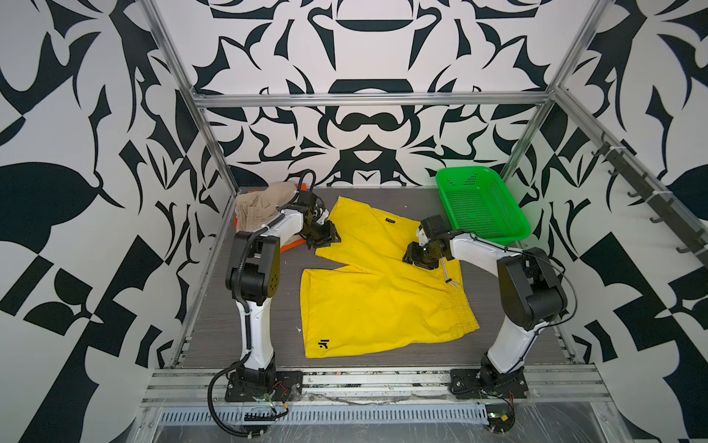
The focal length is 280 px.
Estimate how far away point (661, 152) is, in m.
0.622
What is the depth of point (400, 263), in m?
0.989
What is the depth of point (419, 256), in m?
0.875
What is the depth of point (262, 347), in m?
0.632
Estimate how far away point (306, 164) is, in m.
1.187
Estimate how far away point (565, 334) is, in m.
0.894
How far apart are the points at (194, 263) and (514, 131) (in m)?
1.290
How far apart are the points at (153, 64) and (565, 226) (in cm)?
134.3
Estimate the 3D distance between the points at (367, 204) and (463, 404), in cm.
73.3
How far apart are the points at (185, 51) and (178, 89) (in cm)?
11.9
